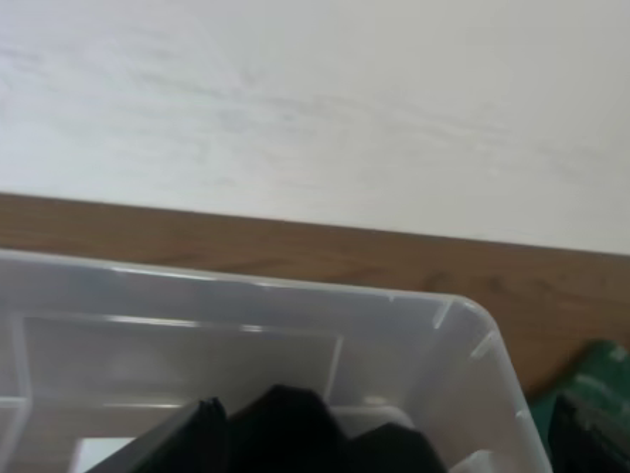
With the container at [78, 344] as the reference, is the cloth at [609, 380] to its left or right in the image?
right
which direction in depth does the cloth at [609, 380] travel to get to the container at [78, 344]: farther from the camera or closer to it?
closer
